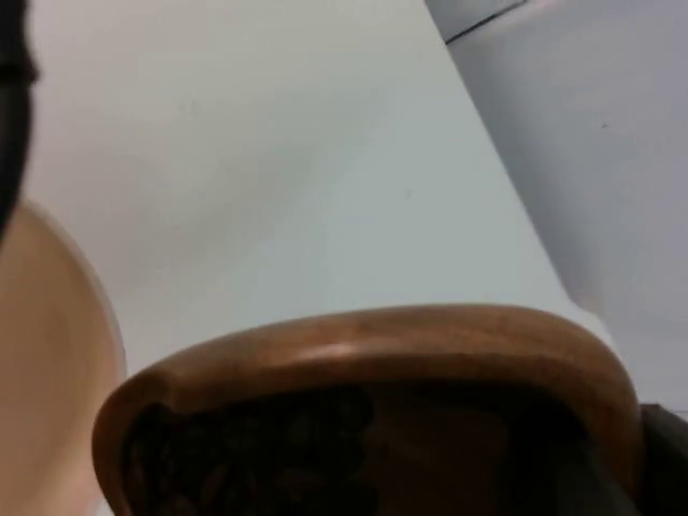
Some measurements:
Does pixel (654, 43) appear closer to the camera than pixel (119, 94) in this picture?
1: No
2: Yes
1: No
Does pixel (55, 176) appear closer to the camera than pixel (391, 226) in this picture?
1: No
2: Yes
2: Yes
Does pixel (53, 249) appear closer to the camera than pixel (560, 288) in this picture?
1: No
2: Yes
2: Yes
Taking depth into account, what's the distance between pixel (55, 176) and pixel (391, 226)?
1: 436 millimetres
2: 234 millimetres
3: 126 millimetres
2: 234 millimetres
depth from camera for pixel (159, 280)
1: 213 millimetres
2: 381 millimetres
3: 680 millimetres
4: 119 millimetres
2: 381 millimetres
